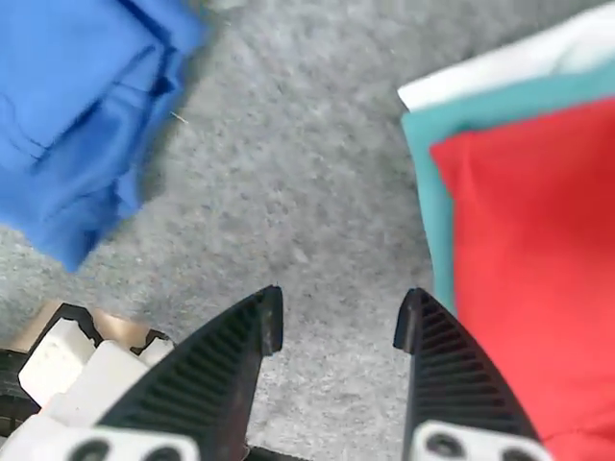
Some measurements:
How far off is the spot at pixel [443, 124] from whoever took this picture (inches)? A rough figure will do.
Depth: 6 in.
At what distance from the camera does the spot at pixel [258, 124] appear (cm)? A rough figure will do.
I'd say 18 cm.
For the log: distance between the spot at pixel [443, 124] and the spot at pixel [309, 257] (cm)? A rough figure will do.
About 9 cm, straight-line.
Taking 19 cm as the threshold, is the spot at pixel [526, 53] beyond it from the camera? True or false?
False.
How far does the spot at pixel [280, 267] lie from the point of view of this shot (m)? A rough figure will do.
About 0.21 m.
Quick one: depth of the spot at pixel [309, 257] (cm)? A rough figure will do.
21 cm or so.
